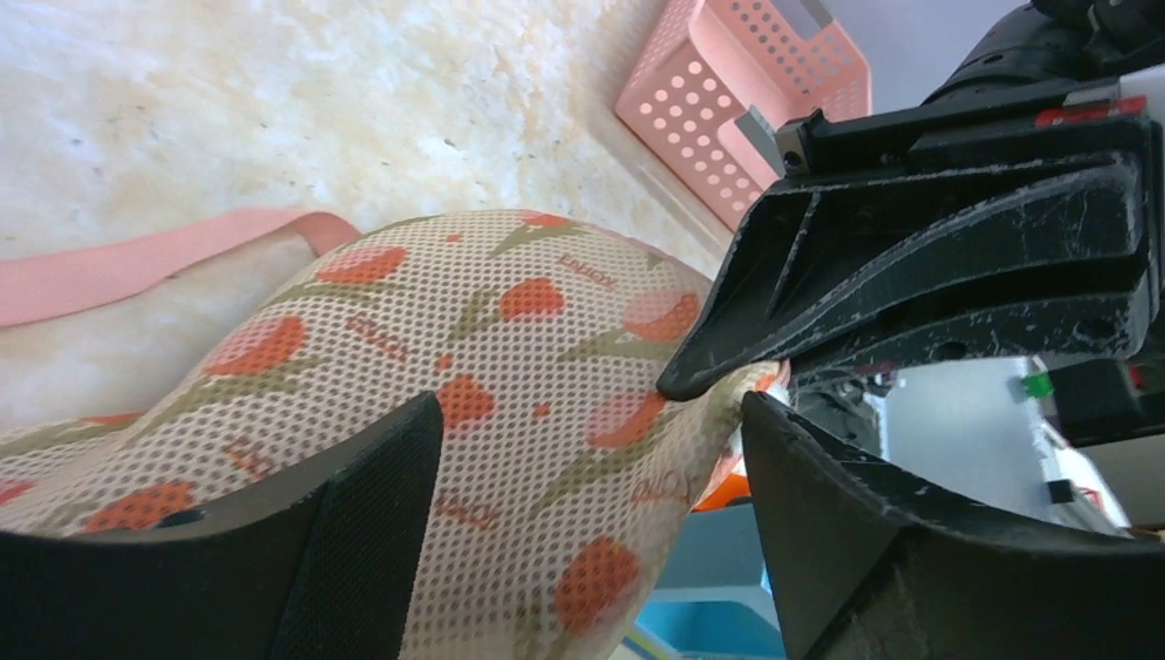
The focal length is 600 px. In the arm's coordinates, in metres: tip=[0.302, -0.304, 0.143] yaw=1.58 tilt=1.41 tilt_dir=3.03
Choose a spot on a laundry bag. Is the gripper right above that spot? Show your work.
Laundry bag: pixel (522, 371)
Going straight down, the gripper lands at: (535, 435)
Gap right in the image ~ -0.001 m
Gap up in the image ~ 0.022 m
Image right, in the arm's axes = (cos(yaw), sin(yaw)) = (cos(1.58), sin(1.58)) = (-0.009, 1.000)
Image up, in the arm's axes = (-sin(yaw), cos(yaw)) = (-1.000, -0.009)
Move = gap right * image right + gap up * image up = -0.001 * (-0.009, 1.000) + 0.022 * (-1.000, -0.009) = (-0.022, -0.001) m
Target = tip + move = (0.302, -0.304) + (-0.022, -0.001) = (0.280, -0.305) m
Length of the move = sqrt((-0.022)**2 + (-0.001)**2) = 0.022 m
Lined up (within 0.02 m)? 0.022 >= 0.02, so no
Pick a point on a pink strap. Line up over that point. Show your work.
Pink strap: pixel (139, 260)
Going straight down, the gripper lands at: (535, 435)
Gap right in the image ~ -0.111 m
Gap up in the image ~ 0.066 m
Image right, in the arm's axes = (cos(yaw), sin(yaw)) = (cos(1.58), sin(1.58)) = (-0.009, 1.000)
Image up, in the arm's axes = (-sin(yaw), cos(yaw)) = (-1.000, -0.009)
Move = gap right * image right + gap up * image up = -0.111 * (-0.009, 1.000) + 0.066 * (-1.000, -0.009) = (-0.065, -0.112) m
Target = tip + move = (0.302, -0.304) + (-0.065, -0.112) = (0.237, -0.416) m
Length of the move = sqrt((-0.065)**2 + (-0.112)**2) = 0.129 m
Lined up to begin with (within 0.02 m)? 0.129 >= 0.02, so no
